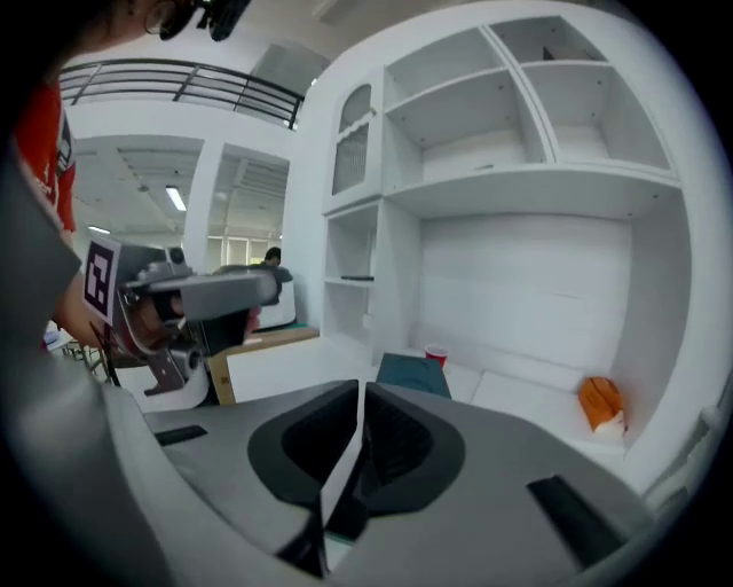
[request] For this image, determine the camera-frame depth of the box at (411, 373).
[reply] The camera is 0.350 m from the box at (411, 373).
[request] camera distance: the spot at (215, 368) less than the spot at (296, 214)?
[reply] yes
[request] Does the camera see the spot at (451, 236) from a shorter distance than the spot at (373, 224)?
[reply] yes
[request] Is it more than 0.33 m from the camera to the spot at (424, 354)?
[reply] yes
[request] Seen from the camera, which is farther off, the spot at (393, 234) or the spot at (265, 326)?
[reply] The spot at (265, 326) is more distant.
